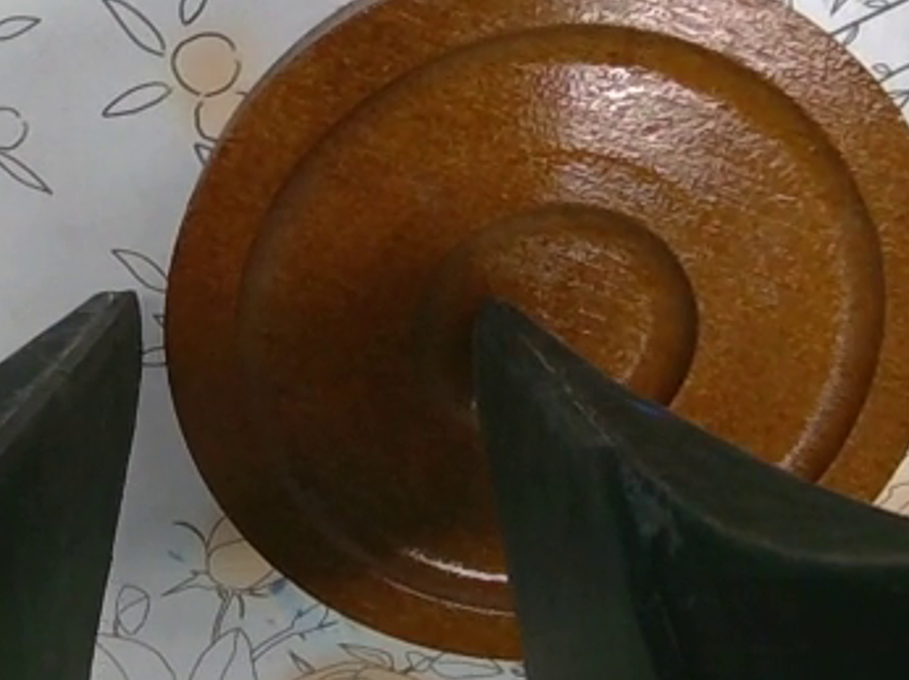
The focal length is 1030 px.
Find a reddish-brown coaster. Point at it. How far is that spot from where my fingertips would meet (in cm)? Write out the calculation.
Where the fingertips would meet: at (306, 323), depth ~ 14.9 cm
Reddish-brown coaster: at (613, 143), depth ~ 13.7 cm
Ahead = object depth - fingertip depth = 13.7 - 14.9 = -1.2 cm
Right of the fingertips ~ 4.1 cm
Down from the fingertips ~ -2.5 cm
Distance = sqrt(ahead**2 + right**2 + down**2) = sqrt((-1.2)**2 + 4.1**2 + (-2.5)**2) = 4.9 cm
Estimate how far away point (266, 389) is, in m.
0.150
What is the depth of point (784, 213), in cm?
13.9
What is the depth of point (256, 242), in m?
0.142
